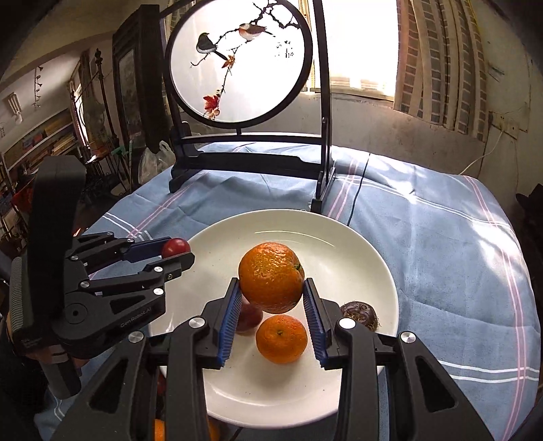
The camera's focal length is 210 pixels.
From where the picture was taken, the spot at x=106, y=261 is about 14.2 centimeters away.
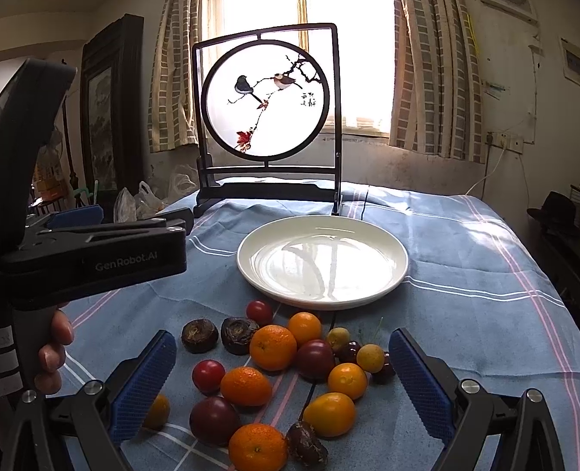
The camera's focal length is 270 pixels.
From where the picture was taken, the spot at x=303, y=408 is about 19.6 centimeters away.
